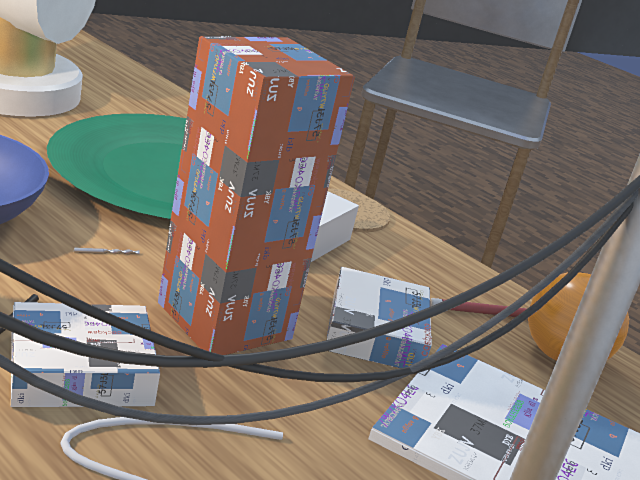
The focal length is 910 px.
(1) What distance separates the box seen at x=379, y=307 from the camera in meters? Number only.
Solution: 0.692
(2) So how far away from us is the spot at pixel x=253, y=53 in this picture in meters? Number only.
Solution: 0.580
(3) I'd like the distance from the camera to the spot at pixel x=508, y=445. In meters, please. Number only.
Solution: 0.602
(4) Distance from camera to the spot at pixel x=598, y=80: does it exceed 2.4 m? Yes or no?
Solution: Yes.
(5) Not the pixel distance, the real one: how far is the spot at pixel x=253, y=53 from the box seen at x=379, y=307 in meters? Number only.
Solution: 0.221
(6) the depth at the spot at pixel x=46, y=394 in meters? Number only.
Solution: 0.547
